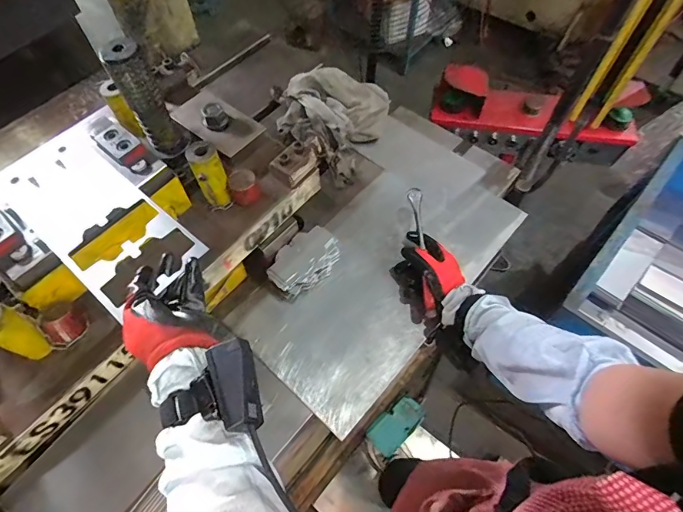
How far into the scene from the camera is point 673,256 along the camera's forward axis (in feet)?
4.67

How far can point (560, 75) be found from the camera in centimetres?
245.9

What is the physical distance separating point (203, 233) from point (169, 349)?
0.23 meters

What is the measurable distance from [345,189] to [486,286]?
4.381 feet

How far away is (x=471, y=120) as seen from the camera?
4.083 feet

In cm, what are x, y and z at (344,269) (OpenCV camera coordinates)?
(0.5, 2.4, 70.1)

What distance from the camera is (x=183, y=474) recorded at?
296 millimetres

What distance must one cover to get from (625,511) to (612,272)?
1.39 meters

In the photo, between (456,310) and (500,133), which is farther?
(500,133)

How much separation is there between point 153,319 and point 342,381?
0.32 m

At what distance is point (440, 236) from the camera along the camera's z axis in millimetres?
743

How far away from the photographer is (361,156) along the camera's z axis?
32.32 inches

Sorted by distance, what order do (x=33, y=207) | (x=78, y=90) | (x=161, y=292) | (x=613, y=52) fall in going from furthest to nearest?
(x=78, y=90)
(x=613, y=52)
(x=33, y=207)
(x=161, y=292)

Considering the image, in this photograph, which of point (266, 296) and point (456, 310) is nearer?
point (456, 310)

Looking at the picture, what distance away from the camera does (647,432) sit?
0.33m

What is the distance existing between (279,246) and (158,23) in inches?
25.60

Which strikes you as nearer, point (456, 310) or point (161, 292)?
point (161, 292)

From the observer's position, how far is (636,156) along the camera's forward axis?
4.783 feet

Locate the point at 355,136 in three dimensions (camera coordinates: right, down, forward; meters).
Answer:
(0.027, -0.243, 0.837)

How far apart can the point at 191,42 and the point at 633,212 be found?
1417 millimetres

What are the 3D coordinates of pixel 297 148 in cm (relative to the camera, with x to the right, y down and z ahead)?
(-6.5, -16.0, 60.2)

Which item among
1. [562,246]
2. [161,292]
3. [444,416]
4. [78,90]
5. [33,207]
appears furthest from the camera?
[562,246]

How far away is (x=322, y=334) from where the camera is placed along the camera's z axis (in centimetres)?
64.3
